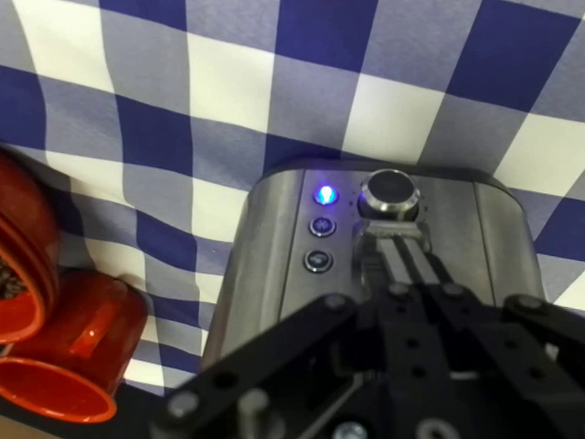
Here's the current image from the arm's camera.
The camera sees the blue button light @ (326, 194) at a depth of 19.9 cm.
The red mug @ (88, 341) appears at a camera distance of 30.2 cm.
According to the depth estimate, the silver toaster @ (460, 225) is 19.1 cm from the camera.
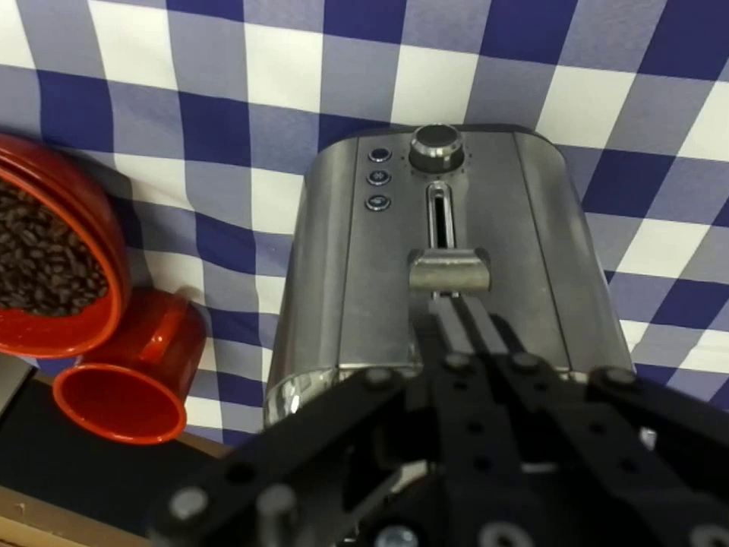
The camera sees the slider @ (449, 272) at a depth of 19.3 cm.
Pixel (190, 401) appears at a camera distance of 51.2 cm.
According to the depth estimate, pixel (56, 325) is 37.6 cm from the camera.
